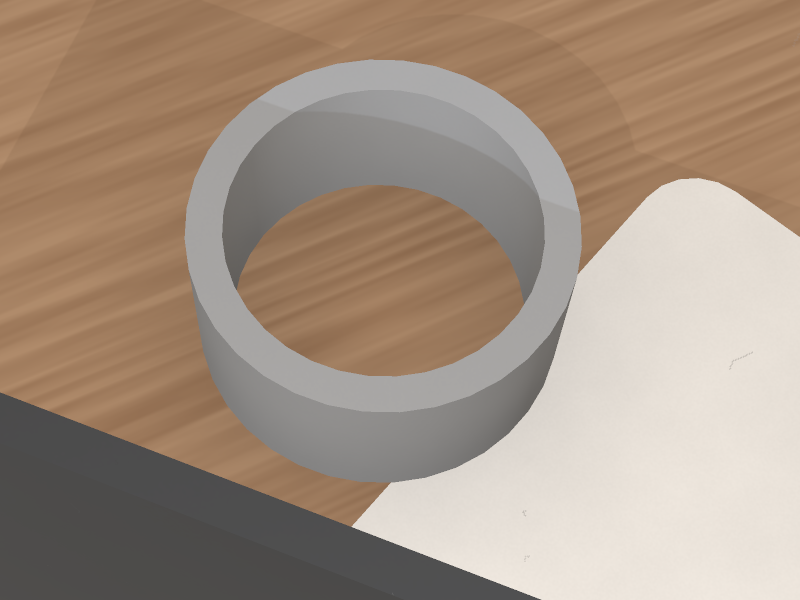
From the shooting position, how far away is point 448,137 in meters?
0.43

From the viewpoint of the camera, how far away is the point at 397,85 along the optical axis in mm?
419

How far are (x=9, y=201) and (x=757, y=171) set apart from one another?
0.20 meters

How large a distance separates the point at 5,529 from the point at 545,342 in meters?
0.14

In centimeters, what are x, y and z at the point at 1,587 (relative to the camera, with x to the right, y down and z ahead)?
(-8.0, 5.8, 34.4)

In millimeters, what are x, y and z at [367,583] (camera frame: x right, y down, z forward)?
(-5, 40, 241)

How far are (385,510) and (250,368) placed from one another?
5.9cm

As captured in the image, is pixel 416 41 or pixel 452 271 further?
pixel 416 41

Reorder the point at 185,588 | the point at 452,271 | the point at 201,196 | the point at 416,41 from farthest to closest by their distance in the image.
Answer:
the point at 416,41, the point at 452,271, the point at 201,196, the point at 185,588

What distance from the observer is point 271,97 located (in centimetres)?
41.7

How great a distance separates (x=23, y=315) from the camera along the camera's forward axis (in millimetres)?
443

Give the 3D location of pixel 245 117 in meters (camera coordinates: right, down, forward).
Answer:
(-0.037, -0.044, 0.414)

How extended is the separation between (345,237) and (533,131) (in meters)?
0.07

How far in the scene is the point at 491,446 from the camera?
0.43 m

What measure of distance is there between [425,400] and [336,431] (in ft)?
0.08

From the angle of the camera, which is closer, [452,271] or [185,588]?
[185,588]

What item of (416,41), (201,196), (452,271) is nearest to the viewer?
(201,196)

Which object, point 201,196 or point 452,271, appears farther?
point 452,271

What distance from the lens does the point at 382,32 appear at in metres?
0.48

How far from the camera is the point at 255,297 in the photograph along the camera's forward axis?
1.467 feet

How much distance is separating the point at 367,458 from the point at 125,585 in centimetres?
11.9

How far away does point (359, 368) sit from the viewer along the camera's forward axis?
440 mm

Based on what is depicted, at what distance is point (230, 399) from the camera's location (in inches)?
16.75
